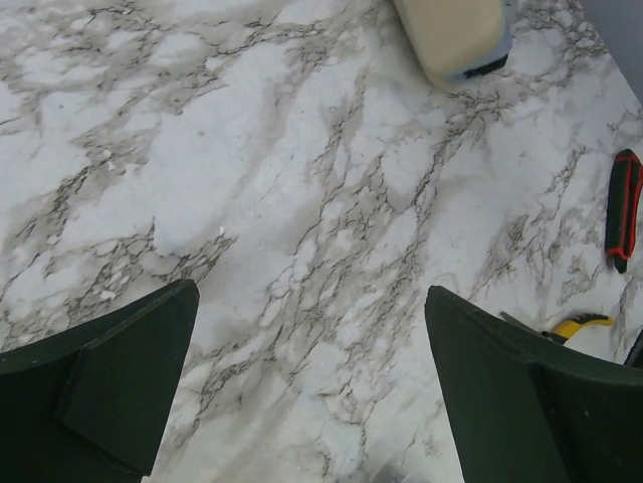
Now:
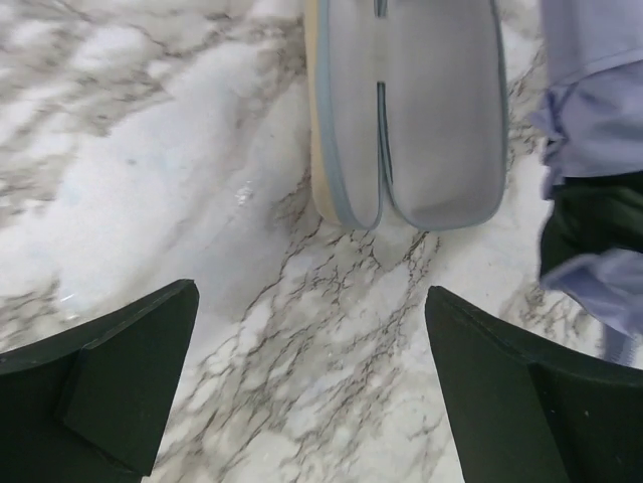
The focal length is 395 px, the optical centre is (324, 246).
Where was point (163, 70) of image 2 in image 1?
[217, 65]
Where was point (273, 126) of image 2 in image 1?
[302, 104]
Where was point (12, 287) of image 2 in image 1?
[122, 230]
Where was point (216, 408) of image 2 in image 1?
[282, 323]
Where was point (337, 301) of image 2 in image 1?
[364, 237]
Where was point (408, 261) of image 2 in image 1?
[414, 205]
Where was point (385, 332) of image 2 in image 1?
[404, 262]
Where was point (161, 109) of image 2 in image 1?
[219, 93]
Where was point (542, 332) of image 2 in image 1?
[525, 261]
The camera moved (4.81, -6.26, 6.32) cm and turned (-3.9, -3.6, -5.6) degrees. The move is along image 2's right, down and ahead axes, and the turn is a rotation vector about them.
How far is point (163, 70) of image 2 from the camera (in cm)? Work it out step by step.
Same point in image 1: (217, 65)
Lens distortion: small
Without the rotation = (217, 65) rotated by (3.9, 3.6, 5.6) degrees = (260, 25)
Shift in x = 260 - 163 = 97 px
Pixels from centre = 260 - 324 = -64 px
Depth = (focal length * move right - pixels from centre * move ahead) / shift = (395 * 4.81 - (-64) * 6.32) / 97 = (1899.95 - (-404.48)) / 97 = 2304.43 / 97 = 23.8 cm
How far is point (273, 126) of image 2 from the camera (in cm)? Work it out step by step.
Same point in image 1: (302, 104)
Lens distortion: small
Without the rotation = (302, 104) rotated by (3.9, 3.6, 5.6) degrees = (342, 73)
Shift in x = 342 - 273 = 69 px
Pixels from centre = 342 - 324 = 18 px
Depth = (focal length * move right - pixels from centre * move ahead) / shift = (395 * 4.81 - 18 * 6.32) / 69 = (1899.95 - 113.76) / 69 = 1786.19 / 69 = 25.9 cm
